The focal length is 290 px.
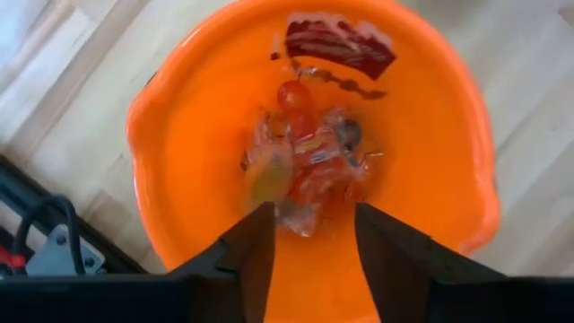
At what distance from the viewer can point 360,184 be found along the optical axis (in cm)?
22.0

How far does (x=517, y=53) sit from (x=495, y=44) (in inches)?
0.84

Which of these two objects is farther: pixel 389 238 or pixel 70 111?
pixel 70 111

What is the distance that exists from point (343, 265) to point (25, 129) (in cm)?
30.6

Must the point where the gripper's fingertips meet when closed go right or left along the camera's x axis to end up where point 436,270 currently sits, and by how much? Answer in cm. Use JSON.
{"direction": "right", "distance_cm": 2.1}

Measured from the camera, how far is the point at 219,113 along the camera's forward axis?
0.592 ft

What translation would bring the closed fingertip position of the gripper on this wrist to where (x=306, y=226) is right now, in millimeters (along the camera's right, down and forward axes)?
(3, 29, 114)

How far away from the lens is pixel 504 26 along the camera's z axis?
0.848 ft

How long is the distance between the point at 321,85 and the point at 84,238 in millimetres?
242

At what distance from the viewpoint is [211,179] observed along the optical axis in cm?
19.0

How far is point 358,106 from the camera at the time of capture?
0.22m

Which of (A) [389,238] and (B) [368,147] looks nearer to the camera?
(A) [389,238]

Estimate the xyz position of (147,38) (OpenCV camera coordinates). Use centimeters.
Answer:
(-12.8, -11.4, 26.0)

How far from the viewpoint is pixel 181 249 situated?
0.466 feet

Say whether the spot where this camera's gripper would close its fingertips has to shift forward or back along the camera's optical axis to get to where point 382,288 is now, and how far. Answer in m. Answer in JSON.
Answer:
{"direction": "back", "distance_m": 0.027}

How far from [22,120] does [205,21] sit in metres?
0.25

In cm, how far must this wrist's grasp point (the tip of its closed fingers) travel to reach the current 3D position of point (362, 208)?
1.8

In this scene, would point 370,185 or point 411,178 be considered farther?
point 370,185

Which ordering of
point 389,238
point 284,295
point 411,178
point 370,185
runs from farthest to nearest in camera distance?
point 370,185, point 411,178, point 284,295, point 389,238

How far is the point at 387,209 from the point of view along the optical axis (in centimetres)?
20.1

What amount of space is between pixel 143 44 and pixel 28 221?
182 millimetres

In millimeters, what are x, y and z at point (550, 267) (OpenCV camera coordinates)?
(247, 98, 272)

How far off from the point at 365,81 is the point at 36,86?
292mm

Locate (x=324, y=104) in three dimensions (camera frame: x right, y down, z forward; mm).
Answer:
(26, -46, 222)

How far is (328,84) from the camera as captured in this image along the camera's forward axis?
217mm

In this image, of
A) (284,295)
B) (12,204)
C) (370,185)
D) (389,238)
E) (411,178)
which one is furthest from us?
(12,204)

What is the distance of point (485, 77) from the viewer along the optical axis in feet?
0.86
